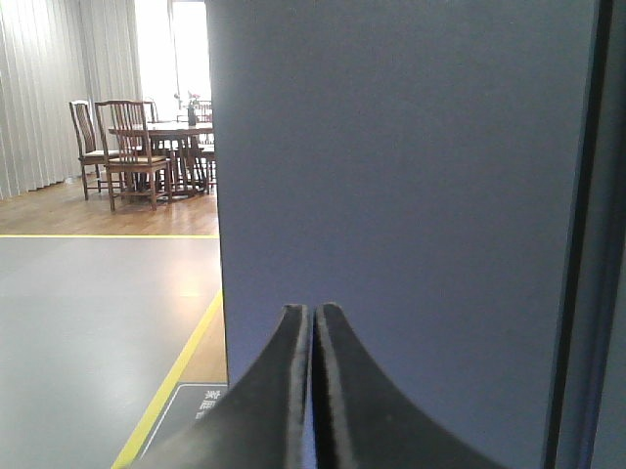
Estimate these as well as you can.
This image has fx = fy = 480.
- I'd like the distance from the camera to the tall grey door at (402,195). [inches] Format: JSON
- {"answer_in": 20}
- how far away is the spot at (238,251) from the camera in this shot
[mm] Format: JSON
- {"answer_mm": 524}
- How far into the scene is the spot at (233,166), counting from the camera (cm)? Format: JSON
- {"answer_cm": 50}
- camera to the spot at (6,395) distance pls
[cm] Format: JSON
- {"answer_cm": 181}
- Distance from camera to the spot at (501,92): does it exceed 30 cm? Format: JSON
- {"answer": true}
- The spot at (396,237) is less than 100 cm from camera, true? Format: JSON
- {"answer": true}
